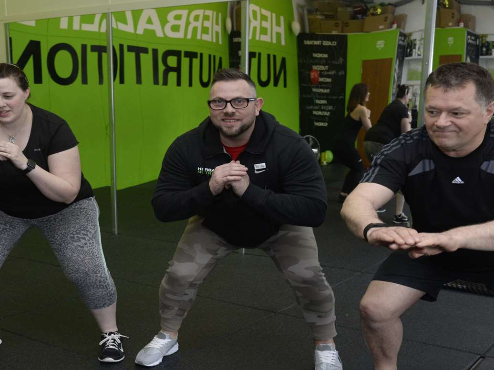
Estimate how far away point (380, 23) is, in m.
4.285
